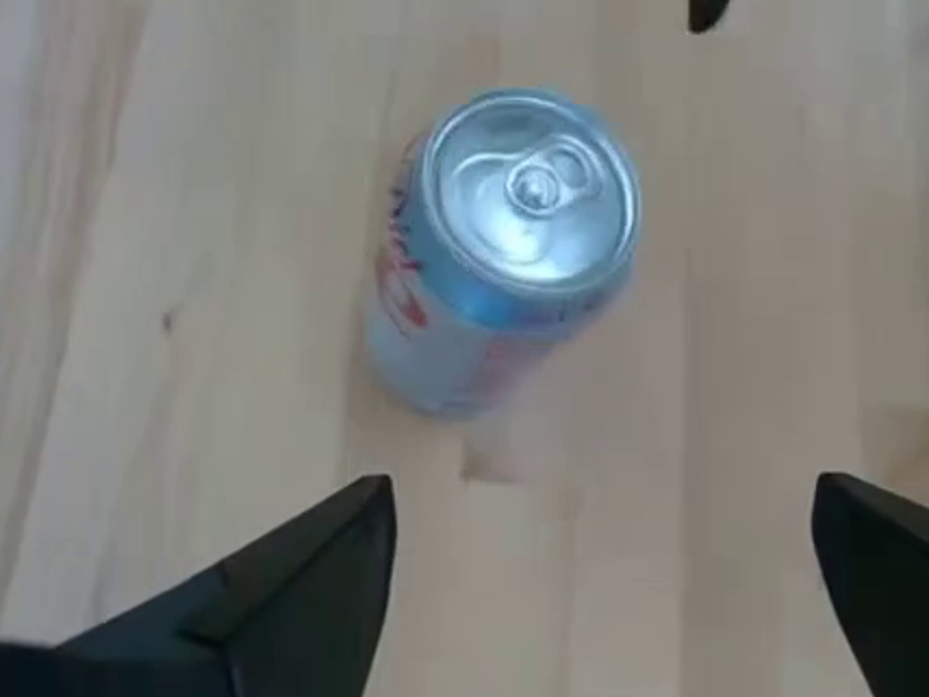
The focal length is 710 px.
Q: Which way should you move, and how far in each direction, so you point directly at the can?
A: 0.02 m to the left / 0.03 m up.
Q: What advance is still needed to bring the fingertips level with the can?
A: About 0.07 m.
